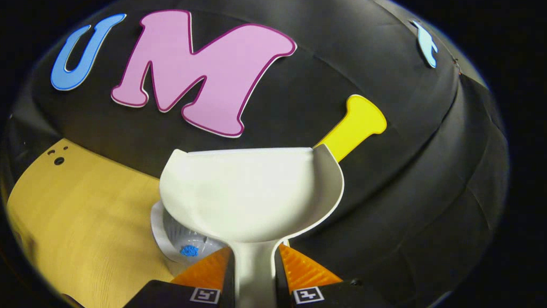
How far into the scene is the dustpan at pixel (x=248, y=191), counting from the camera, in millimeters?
Its depth is about 178 millimeters.
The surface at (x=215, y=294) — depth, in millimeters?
51 millimeters from the camera.
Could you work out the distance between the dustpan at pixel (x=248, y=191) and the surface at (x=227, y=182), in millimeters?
Straight line: 26 millimeters.
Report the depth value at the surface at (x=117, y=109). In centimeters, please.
Its depth is about 29.7 centimeters.
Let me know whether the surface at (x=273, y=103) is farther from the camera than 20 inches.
no
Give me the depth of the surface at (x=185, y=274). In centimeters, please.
Somewhere near 7.0 centimeters.
